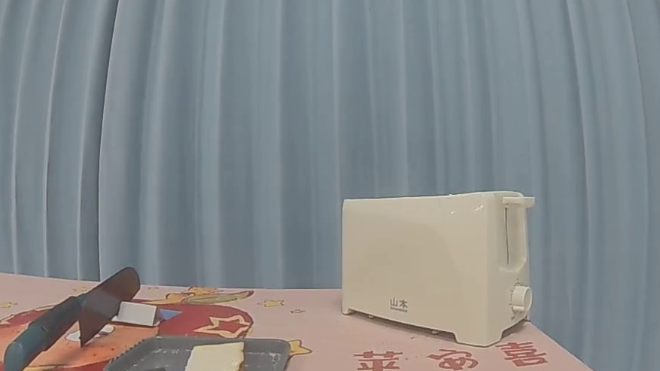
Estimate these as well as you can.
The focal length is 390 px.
Horizontally in the photo, is the path from the grey plate at 168,353 to the cream toaster at 429,260 to the right or to the left?
=> right
Would a 30 centimetres gap between the fingers be too small for the cream toaster at 429,260? (Y/N)
=> N
Which vertical direction in the image is the grey plate at 168,353 from the cream toaster at 429,260? Answer up or down.
=> down
